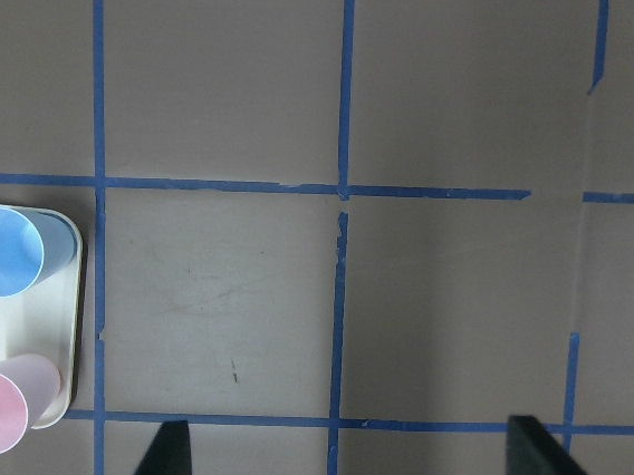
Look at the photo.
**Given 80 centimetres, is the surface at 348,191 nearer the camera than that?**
Yes

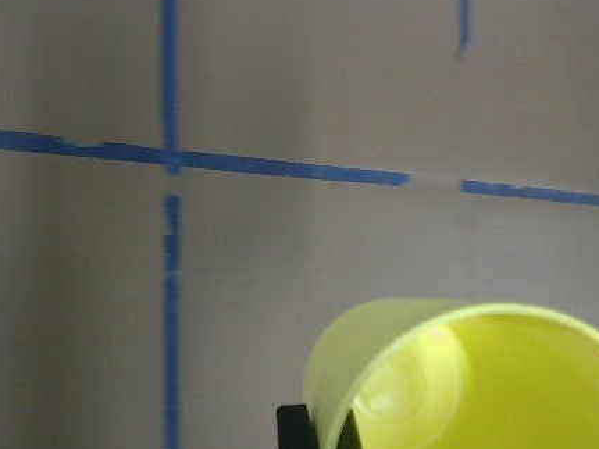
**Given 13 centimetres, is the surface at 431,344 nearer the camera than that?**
No

